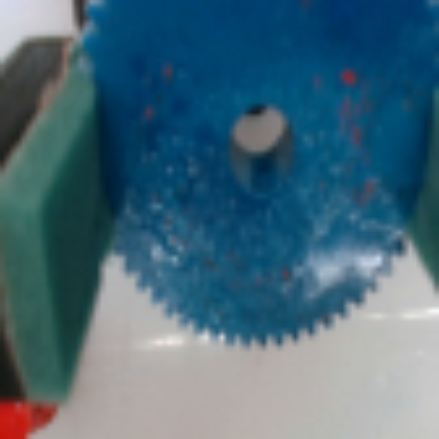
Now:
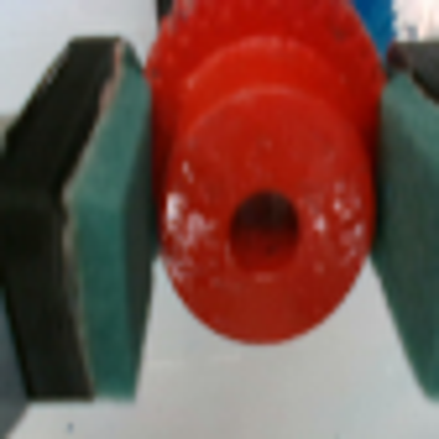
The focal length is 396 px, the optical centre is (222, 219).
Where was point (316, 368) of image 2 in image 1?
[312, 379]
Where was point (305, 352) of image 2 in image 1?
[301, 363]
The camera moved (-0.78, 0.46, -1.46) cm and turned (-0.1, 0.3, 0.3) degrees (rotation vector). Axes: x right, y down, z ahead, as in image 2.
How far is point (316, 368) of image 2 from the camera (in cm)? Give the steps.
Same point in image 1: (312, 379)
Lens distortion: too large to triangulate
Estimated depth ≈ 37.8 cm
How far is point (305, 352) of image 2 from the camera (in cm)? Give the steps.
Same point in image 1: (301, 363)
Lens distortion: too large to triangulate
Estimated depth ≈ 37.4 cm
